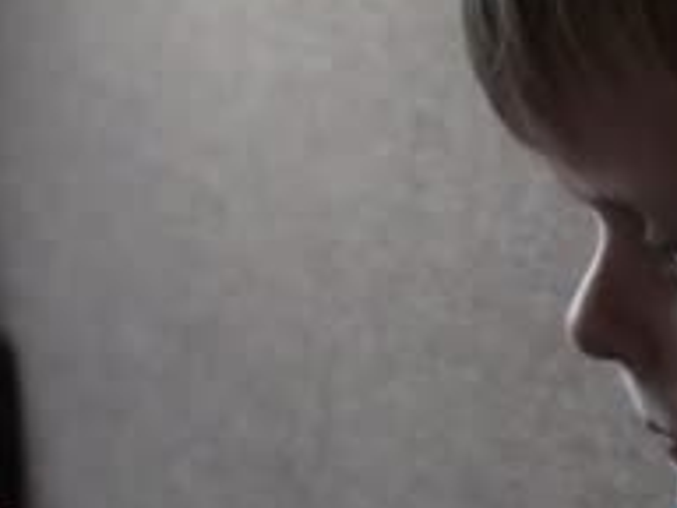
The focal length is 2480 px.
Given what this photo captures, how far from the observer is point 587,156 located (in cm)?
61

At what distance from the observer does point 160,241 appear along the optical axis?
4.77 feet

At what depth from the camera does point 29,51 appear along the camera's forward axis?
1.79 meters

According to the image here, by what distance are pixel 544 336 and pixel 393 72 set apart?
189 millimetres

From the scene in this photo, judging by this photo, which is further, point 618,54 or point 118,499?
point 118,499

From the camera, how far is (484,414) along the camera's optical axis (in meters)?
1.04

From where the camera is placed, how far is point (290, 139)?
1253 mm

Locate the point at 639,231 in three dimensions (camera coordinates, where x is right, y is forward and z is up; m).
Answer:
(0.07, 0.61, 0.01)

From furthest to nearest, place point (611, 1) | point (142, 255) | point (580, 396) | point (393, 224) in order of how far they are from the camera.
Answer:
1. point (142, 255)
2. point (393, 224)
3. point (580, 396)
4. point (611, 1)

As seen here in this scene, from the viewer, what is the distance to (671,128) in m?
0.59

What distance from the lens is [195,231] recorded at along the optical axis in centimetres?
139

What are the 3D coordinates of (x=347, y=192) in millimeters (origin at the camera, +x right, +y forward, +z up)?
(4, 1183, 29)

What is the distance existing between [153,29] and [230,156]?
7.0 inches

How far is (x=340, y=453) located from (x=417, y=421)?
0.31 feet

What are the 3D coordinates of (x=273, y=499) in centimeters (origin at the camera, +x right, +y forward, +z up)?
(-3, 127, -13)

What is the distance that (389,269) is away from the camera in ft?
3.73

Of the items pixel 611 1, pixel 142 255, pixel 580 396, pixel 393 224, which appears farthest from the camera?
pixel 142 255

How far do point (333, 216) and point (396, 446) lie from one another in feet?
0.43

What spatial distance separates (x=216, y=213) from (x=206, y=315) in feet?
0.19

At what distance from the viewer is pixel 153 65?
4.88ft

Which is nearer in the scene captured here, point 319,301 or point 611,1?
point 611,1

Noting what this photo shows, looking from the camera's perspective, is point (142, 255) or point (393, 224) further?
point (142, 255)

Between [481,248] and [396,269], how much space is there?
0.09 metres
